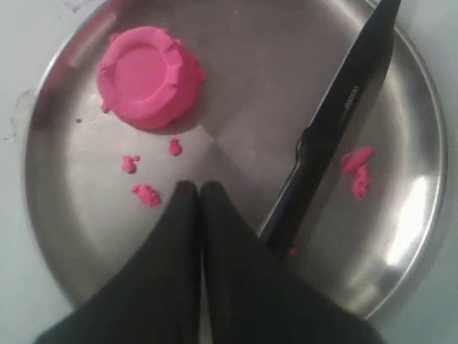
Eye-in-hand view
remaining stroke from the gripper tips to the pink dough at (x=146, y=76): 14.7 cm
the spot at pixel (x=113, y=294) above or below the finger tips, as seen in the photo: below
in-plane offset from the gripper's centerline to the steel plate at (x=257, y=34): right by 5.0 cm / up by 3.0 cm
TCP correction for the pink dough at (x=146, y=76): left by 2.4 cm / up by 1.0 cm
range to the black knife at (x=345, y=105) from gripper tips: 17.3 cm
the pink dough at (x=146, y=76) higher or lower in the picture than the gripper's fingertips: higher
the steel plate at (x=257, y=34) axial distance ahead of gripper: 18.6 cm
